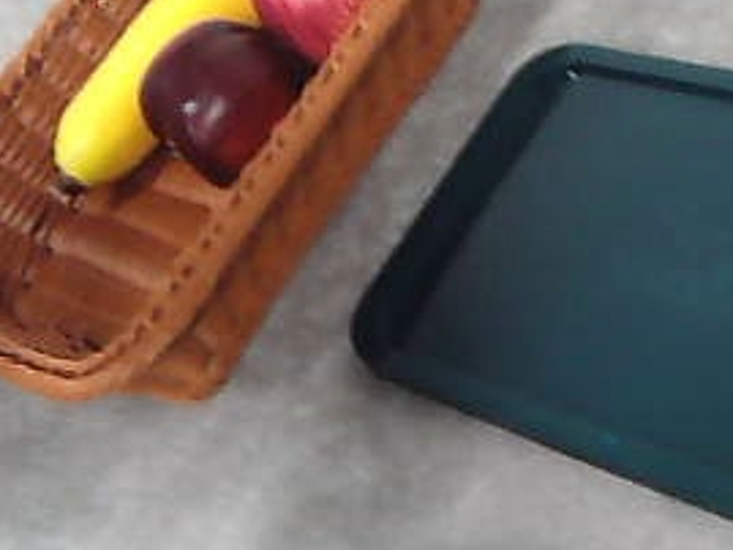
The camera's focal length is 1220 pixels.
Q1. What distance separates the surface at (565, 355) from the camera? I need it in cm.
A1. I'd say 42.7 cm.

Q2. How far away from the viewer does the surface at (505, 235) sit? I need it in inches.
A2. Looks like 18.7 in.

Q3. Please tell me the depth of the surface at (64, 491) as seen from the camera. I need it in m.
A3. Estimated at 0.511 m.

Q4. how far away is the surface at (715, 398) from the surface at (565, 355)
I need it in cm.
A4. Somewhere around 6.0 cm.

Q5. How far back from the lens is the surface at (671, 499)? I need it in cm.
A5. I'd estimate 37.7 cm.

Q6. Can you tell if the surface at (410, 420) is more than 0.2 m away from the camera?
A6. Yes.

